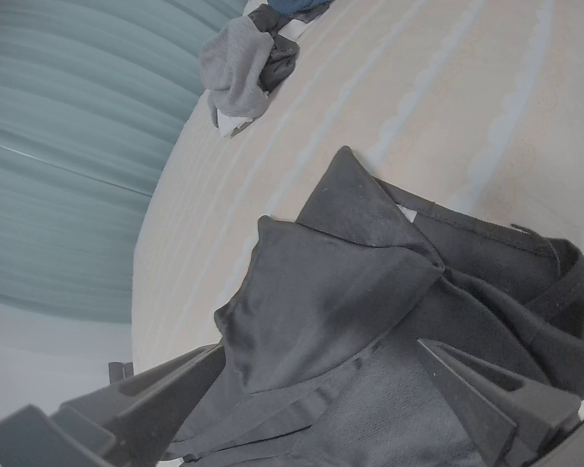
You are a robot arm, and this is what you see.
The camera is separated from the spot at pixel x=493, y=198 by 85 mm.
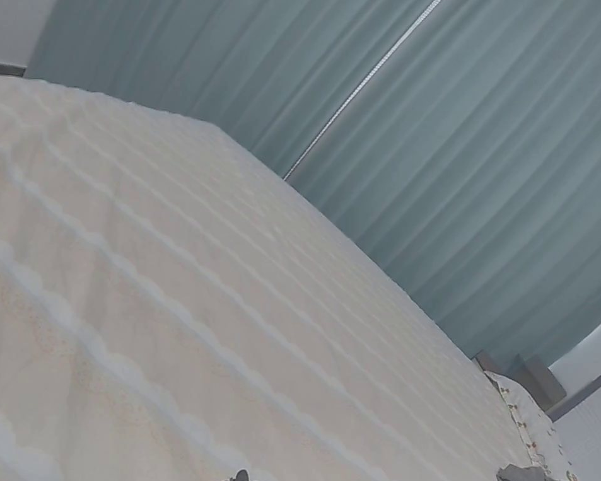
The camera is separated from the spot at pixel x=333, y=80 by 1375 mm.
